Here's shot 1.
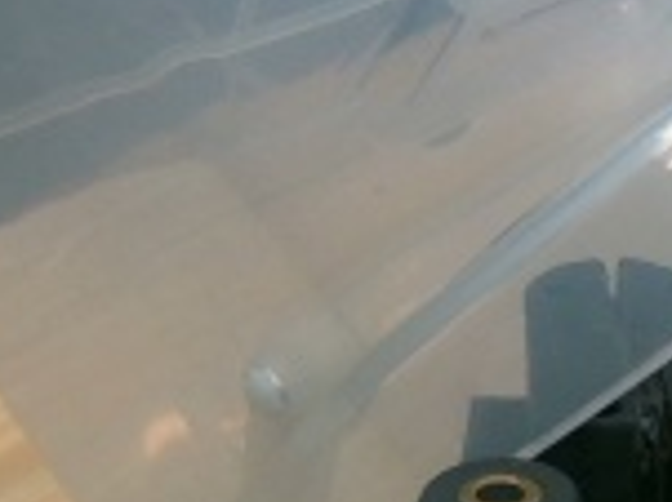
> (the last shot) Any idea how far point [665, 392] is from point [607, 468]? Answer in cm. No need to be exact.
1
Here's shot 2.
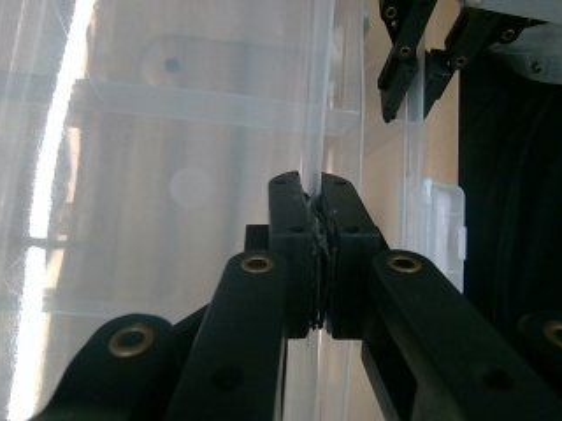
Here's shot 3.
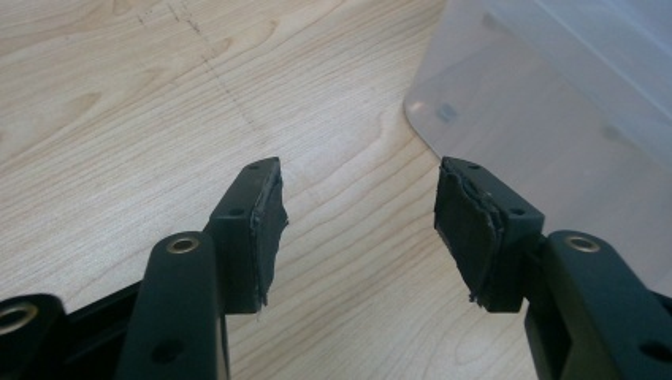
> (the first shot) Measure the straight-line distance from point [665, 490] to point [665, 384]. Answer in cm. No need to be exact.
1
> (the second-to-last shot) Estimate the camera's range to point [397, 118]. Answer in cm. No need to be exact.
23
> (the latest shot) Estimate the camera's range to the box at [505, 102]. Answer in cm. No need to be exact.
15
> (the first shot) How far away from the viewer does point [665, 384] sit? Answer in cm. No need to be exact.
9
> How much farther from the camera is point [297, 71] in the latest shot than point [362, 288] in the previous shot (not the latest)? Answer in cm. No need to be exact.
13
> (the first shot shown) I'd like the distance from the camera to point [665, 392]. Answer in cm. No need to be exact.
9
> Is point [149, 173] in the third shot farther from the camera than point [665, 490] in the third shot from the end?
Yes.
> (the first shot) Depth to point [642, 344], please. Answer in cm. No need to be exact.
9
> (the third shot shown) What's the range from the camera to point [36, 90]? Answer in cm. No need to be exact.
19
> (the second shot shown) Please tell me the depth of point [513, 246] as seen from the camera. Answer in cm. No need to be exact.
32
